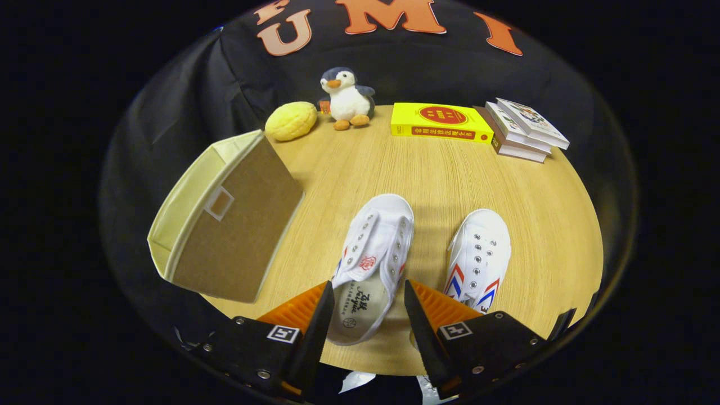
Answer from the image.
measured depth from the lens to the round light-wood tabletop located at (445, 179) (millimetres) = 325
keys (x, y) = no keys in this image
